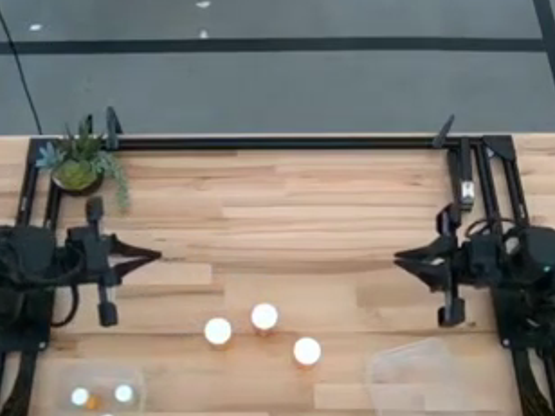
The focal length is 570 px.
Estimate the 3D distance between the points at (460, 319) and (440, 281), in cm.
6.1
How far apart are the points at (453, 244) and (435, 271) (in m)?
0.052
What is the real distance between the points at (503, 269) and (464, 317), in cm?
10.2
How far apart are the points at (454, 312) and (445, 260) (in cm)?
8.9
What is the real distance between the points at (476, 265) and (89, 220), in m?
0.536
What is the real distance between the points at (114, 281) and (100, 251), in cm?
7.1
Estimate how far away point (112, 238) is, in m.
0.800
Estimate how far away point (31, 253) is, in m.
0.690
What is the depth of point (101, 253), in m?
0.742
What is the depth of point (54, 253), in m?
0.774
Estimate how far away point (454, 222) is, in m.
0.850
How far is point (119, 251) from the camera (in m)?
0.803
